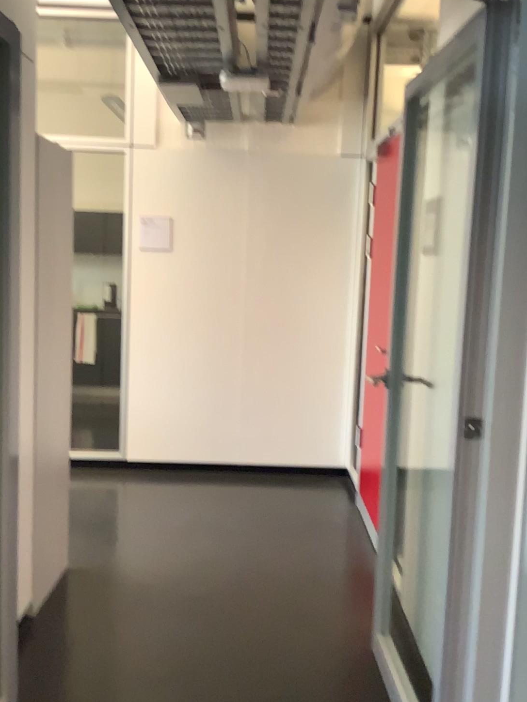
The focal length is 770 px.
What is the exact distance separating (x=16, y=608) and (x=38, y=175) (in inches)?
60.9

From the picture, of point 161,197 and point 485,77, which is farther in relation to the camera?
point 161,197

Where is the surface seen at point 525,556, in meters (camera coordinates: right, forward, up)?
(0.63, 1.86, -0.49)

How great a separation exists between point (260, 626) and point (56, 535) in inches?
40.0

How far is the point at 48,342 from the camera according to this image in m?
3.13

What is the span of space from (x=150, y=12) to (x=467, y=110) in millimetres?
1056

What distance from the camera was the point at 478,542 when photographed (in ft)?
6.27

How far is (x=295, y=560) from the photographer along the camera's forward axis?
3808 millimetres

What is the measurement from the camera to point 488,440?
186 centimetres

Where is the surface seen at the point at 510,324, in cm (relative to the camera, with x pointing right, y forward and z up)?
(58, 181, 6)

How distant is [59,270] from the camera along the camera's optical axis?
3.25 m

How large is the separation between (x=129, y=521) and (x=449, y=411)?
2.44 m

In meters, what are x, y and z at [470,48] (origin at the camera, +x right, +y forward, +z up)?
(0.54, 2.00, 0.79)

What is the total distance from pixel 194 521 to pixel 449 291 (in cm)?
232

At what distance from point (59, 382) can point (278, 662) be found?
1464 mm

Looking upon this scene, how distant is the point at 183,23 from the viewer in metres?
2.63

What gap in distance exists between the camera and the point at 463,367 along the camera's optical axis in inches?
76.5

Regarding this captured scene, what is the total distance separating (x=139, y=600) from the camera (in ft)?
10.8

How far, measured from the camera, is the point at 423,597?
8.18ft
